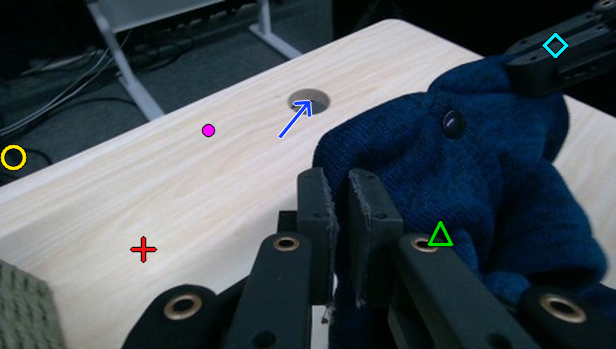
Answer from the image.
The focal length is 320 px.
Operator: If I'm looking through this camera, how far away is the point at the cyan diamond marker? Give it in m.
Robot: approximately 0.153 m
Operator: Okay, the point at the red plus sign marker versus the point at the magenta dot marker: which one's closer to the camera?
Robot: the point at the red plus sign marker
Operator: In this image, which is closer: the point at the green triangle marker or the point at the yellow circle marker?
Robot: the point at the green triangle marker
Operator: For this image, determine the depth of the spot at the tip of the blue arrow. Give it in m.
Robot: approximately 0.385 m
